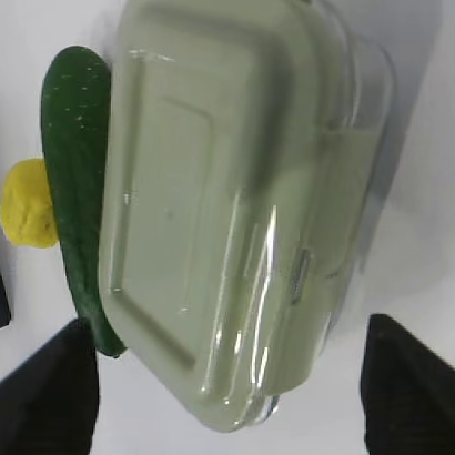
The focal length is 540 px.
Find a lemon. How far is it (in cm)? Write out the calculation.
Location: (29, 208)
Edge pixels: (18, 163), (32, 247)
Apparent size = √((32 - 18)² + (247 - 163)²) = 85 px
Physical size ≈ 5.6 cm
Distance from the camera = focal length × physical size / apparent size = 540 × 5.6 / 85 = 35.6 cm
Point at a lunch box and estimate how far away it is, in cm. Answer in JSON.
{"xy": [230, 203], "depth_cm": 15.3}
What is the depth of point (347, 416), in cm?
21.2
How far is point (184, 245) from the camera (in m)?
0.175
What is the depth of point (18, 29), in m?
0.393
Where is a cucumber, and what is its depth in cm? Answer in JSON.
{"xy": [80, 170], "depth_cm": 27.7}
